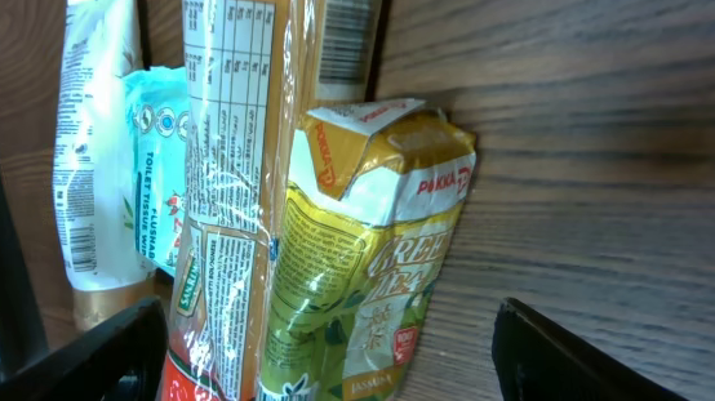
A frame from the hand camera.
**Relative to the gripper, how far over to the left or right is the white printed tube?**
left 13.0 centimetres

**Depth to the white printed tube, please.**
~24.6 centimetres

